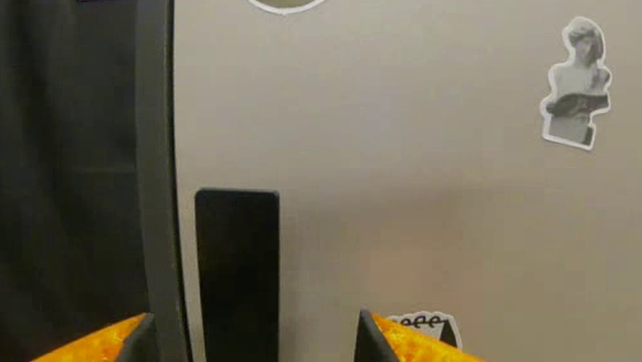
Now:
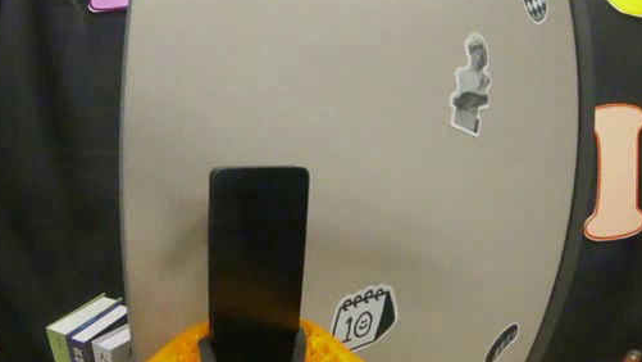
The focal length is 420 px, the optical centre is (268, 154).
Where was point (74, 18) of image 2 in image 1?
[60, 10]
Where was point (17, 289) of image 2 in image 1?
[13, 321]
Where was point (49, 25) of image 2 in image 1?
[31, 21]
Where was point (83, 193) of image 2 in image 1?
[75, 212]
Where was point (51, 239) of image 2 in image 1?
[44, 263]
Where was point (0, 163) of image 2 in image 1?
out of view
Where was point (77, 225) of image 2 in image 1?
[70, 247]
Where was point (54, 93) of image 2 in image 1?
[37, 103]
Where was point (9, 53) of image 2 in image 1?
out of view
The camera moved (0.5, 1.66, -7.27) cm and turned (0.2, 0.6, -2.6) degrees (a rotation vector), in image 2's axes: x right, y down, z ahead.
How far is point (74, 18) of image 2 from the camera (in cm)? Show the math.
In image 1: (60, 10)
Lens distortion: too large to triangulate
Depth ≈ 69.1 cm
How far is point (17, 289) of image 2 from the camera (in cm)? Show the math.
In image 1: (13, 321)
Lens distortion: too large to triangulate
Depth ≈ 68.7 cm
